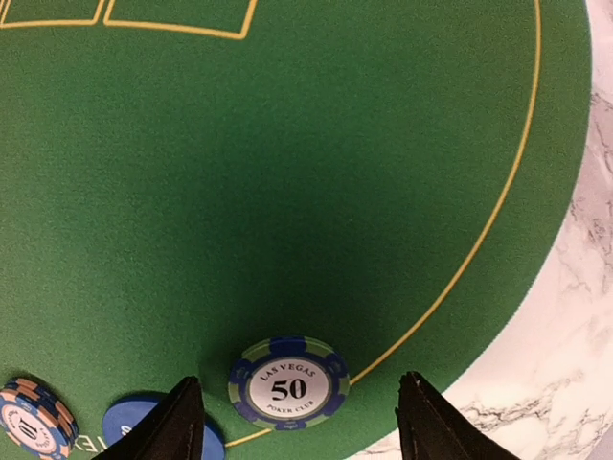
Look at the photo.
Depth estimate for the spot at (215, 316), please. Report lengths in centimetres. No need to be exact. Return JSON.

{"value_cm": 9}

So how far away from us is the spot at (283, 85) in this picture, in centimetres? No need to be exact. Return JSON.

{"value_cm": 8}

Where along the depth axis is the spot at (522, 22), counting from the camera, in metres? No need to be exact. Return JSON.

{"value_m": 0.08}

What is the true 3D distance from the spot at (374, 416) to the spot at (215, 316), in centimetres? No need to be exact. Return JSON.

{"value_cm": 7}

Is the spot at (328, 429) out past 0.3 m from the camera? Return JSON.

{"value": false}

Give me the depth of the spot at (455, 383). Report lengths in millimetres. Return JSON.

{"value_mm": 114}

